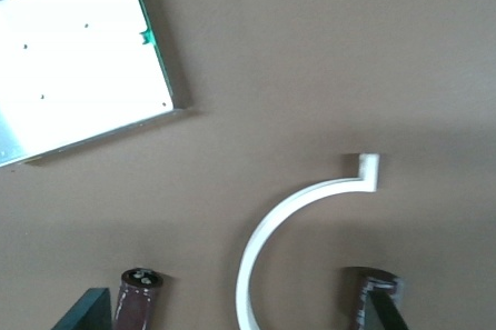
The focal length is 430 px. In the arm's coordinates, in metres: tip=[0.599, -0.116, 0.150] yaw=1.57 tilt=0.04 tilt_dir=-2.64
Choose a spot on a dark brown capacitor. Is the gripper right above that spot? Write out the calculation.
Dark brown capacitor: at (370, 279)
Going straight down, the gripper lands at: (254, 227)
Offset right in the picture ≈ 0.079 m
Offset up in the picture ≈ -0.034 m
Picture right, in the arm's axes = (cos(yaw), sin(yaw)) = (cos(1.57), sin(1.57)) = (0.001, 1.000)
Picture up, in the arm's axes = (-sin(yaw), cos(yaw)) = (-1.000, 0.001)
Move = offset right × picture right + offset up × picture up = 0.079 × (0.001, 1.000) + (-0.034) × (-1.000, 0.001) = (0.034, 0.079) m
New position = tip + move = (0.599, -0.116) + (0.034, 0.079) = (0.633, -0.037) m
Distance to move = √(0.034² + 0.079²) = 0.086 m
Lined up (within 0.02 m)? 0.086 ≥ 0.02, so no
